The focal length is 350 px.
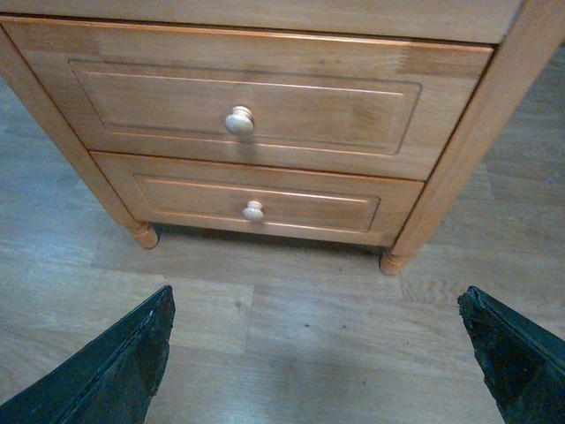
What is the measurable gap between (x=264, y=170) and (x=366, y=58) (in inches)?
6.25

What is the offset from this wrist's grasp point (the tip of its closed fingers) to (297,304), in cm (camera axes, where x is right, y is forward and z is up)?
(1.5, 45.3, -11.6)

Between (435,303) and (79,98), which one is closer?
(79,98)

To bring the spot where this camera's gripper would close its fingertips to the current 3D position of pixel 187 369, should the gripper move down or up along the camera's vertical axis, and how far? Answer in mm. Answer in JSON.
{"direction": "down", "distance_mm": 196}

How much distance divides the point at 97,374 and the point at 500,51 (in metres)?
0.287

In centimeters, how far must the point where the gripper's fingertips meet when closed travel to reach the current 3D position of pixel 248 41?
21.9

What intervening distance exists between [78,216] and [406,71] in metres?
0.613

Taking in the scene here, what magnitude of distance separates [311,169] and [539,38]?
0.205m

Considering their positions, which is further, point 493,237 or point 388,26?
point 493,237

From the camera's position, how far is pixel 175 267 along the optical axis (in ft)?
1.925

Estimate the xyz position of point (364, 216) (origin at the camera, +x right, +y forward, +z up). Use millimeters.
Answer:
(98, 429, -1)

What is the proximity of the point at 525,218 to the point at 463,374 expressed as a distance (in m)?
0.319

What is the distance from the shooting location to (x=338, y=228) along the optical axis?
46.0cm

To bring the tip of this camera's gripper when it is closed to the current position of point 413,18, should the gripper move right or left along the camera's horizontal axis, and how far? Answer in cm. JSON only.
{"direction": "right", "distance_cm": 7.7}

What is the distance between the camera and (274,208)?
1.429 feet

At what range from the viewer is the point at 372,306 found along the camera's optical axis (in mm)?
551

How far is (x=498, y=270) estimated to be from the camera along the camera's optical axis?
583 millimetres

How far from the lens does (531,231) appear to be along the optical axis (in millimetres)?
621

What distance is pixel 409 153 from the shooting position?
12.88 inches

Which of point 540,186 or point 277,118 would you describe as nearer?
point 277,118

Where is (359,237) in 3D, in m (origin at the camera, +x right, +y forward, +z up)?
(0.103, 0.474, -0.028)

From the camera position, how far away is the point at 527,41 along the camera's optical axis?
0.753 ft

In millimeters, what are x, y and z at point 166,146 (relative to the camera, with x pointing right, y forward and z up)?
(-121, 364, 73)

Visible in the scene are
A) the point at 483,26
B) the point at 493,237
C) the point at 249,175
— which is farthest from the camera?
the point at 493,237

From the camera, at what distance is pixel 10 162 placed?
708 millimetres

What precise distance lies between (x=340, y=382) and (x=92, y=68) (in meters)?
0.474

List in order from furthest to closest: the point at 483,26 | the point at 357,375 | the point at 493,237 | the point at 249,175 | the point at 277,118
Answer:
the point at 493,237 → the point at 357,375 → the point at 249,175 → the point at 277,118 → the point at 483,26
